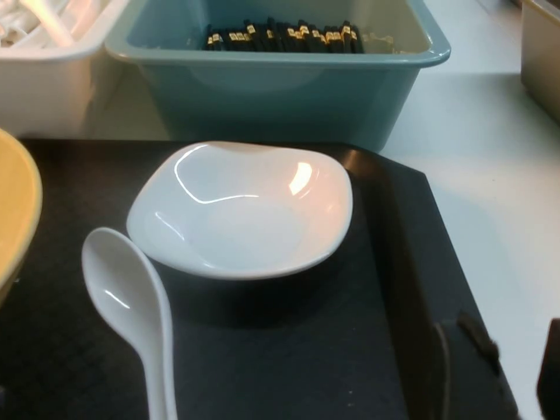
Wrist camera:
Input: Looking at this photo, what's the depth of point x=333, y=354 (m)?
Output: Approximately 0.25 metres
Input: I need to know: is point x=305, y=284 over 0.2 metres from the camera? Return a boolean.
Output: True
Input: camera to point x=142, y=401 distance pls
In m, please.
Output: Approximately 0.23 metres
